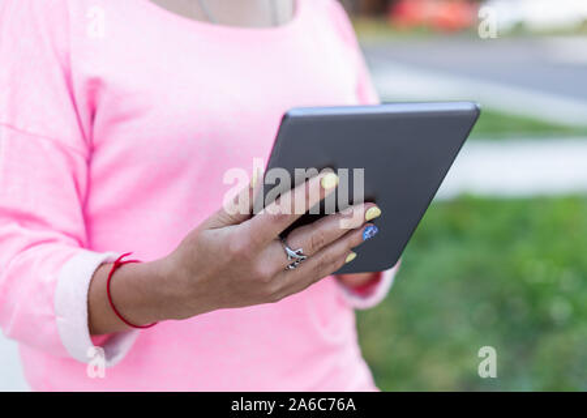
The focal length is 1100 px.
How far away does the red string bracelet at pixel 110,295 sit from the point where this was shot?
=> It's roughly 880 millimeters from the lens.
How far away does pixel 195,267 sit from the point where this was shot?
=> It's roughly 833 millimeters from the lens.
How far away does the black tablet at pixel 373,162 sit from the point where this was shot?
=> It's roughly 841 millimeters from the lens.
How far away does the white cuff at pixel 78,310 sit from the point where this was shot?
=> It's roughly 875 millimeters from the lens.
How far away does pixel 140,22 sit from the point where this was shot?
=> It's roughly 924 millimeters from the lens.
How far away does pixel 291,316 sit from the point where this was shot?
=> It's roughly 996 millimeters from the lens.
